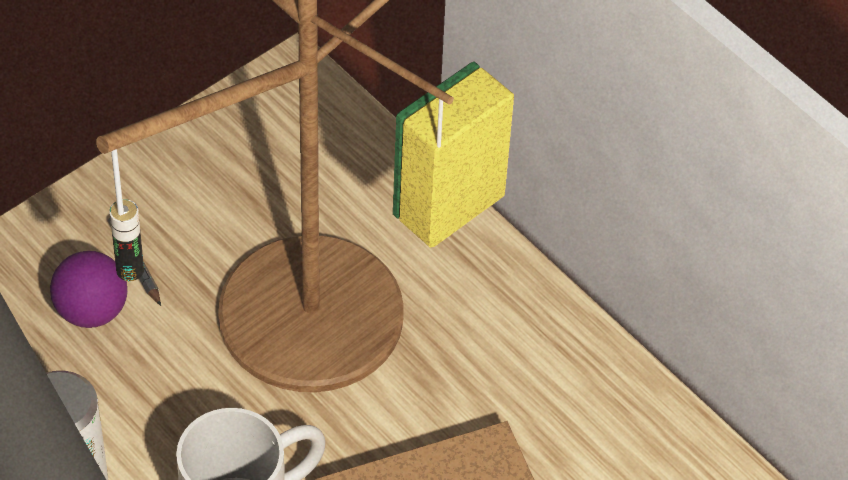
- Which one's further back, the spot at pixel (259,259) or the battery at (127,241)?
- The spot at pixel (259,259).
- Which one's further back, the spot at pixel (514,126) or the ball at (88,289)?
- The spot at pixel (514,126).
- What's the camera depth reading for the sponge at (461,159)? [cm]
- 167 cm.
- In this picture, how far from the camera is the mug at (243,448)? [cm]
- 182 cm.
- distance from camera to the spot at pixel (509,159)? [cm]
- 232 cm.
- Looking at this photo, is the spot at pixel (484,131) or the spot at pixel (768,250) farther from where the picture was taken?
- The spot at pixel (768,250).
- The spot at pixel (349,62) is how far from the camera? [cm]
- 310 cm.
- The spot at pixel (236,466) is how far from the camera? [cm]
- 184 cm.
